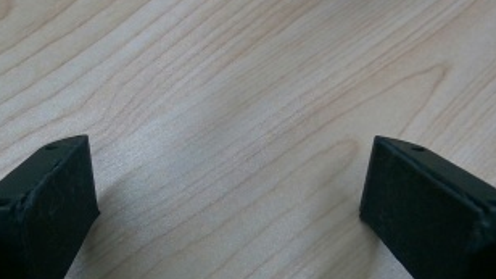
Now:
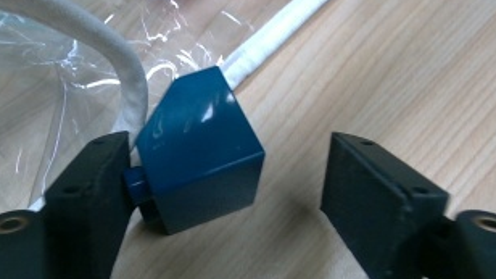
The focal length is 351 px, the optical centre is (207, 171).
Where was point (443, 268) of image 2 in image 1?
on the gripper
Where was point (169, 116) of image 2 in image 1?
moved
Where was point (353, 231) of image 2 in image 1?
on the gripper
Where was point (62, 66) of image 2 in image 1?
out of view
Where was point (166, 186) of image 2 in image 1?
moved
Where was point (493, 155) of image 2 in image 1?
out of view
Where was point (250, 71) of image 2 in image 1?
out of view
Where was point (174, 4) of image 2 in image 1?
out of view
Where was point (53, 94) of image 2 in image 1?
out of view
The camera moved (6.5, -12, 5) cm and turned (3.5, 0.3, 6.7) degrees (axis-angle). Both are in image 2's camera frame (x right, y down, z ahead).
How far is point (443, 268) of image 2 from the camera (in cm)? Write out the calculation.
Match in image 1: it moves with the camera, so can't triangulate
Estimated depth ≈ 6.6 cm
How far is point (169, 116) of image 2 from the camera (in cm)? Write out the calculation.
Match in image 1: it moved, so can't triangulate
Estimated depth ≈ 8.6 cm
